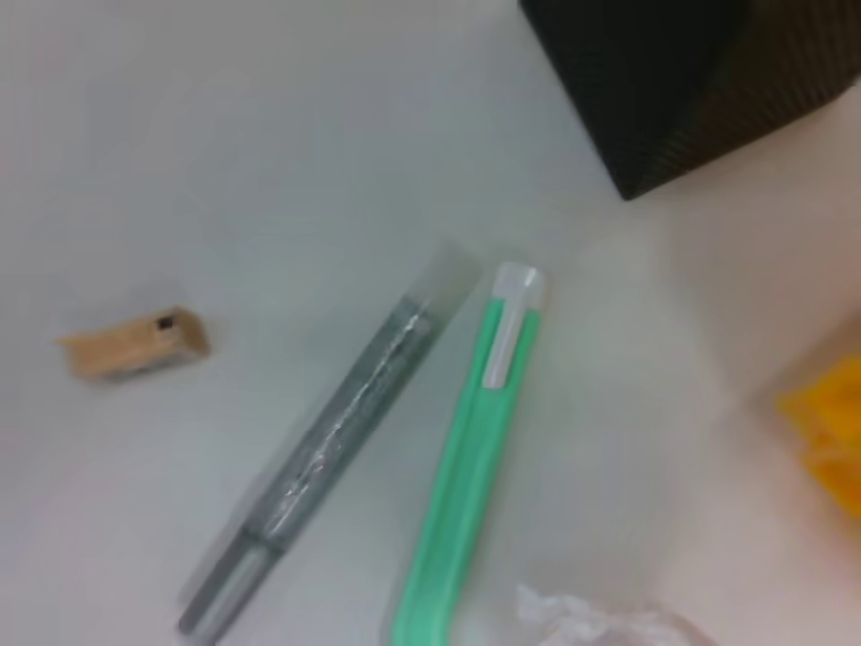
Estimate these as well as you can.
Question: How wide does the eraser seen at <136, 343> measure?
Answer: 0.6 inches, roughly.

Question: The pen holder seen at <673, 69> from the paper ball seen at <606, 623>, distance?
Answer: Looks like 5.7 inches.

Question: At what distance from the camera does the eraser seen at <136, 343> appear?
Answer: It's about 8.6 inches away.

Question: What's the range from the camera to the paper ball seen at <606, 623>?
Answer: Roughly 8.8 inches.

